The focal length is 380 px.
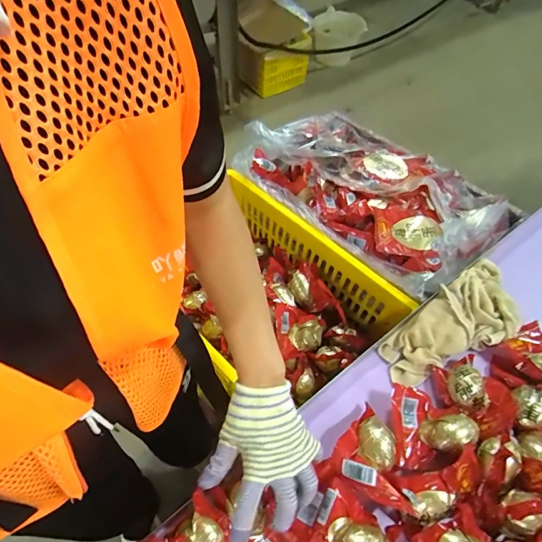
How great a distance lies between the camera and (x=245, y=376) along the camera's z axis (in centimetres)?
39.9

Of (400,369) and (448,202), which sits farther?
(448,202)

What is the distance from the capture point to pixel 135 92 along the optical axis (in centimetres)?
19.6

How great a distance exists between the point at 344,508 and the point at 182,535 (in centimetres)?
17.8

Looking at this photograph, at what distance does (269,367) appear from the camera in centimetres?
39.8

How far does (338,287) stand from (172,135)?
0.56 meters

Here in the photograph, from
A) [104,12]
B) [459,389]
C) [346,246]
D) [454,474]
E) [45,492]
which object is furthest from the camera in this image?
[346,246]

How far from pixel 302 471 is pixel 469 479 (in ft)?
0.66

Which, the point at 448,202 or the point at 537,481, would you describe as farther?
the point at 448,202

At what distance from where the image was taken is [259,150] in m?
0.75

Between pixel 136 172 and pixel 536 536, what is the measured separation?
1.661ft

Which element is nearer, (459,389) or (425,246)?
(459,389)

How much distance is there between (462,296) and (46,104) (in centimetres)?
56.7

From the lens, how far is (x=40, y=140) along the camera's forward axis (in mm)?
170

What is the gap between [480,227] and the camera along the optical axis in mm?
619

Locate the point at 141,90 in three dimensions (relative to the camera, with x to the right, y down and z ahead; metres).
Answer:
(-0.068, -0.094, 0.196)

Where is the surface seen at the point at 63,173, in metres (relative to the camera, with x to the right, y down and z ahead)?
(-0.103, -0.048, 0.180)

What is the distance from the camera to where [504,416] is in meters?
0.48

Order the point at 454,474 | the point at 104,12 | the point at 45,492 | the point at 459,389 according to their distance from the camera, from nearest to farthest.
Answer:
the point at 104,12 < the point at 45,492 < the point at 454,474 < the point at 459,389

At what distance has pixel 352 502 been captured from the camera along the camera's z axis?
422 mm

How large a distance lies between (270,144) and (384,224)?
0.874 ft

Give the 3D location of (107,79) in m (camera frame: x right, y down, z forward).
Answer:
(-0.085, -0.098, 0.192)

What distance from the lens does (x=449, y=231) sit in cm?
62.3
